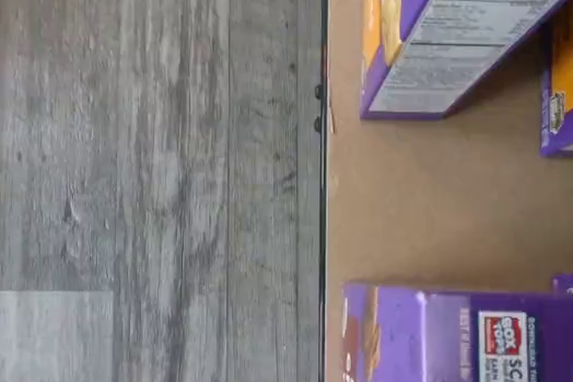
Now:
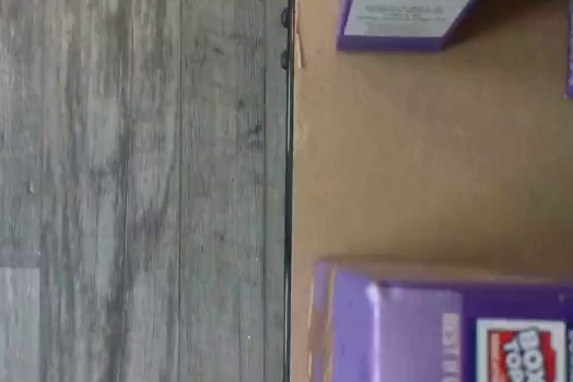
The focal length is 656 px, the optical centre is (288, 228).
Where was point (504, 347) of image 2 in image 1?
[493, 326]
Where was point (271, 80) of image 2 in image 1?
[302, 137]
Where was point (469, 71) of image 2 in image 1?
[464, 136]
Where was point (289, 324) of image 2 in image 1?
[323, 335]
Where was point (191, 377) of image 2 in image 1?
[237, 380]
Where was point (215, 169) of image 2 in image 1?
[257, 209]
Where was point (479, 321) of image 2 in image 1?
[480, 312]
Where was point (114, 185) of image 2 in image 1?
[174, 222]
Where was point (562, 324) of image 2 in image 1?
[524, 314]
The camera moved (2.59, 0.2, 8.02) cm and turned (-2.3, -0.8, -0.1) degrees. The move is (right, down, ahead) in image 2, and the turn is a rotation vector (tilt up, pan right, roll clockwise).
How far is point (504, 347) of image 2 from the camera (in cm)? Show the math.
In image 1: (493, 326)
Lens distortion: small
Corrected for the turn = (493, 326) rotated by (2.3, 0.8, 0.1) degrees = (502, 300)
Shift in y = 300 - 347 = -47 px
Pixels from centre = 300 - 228 = 72 px
Depth = (focal length * move down - pixels from centre * move ahead) / shift = (656 * 0.2 - 72 * 8.02) / (-47) = (131.2 - 577.44) / (-47) = -446.24 / (-47) = 9.5 cm
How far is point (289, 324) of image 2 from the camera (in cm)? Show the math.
In image 1: (323, 335)
Lens distortion: small
Corrected for the turn = (323, 335) rotated by (2.3, 0.8, 0.1) degrees = (332, 308)
Shift in x = 332 - 289 = 43 px
Pixels from centre = 332 - 288 = 44 px
Depth = (focal length * move right - pixels from centre * move ahead) / shift = (656 * 2.59 - 44 * 8.02) / 43 = (1699.04 - 352.88) / 43 = 1346.16 / 43 = 31.3 cm
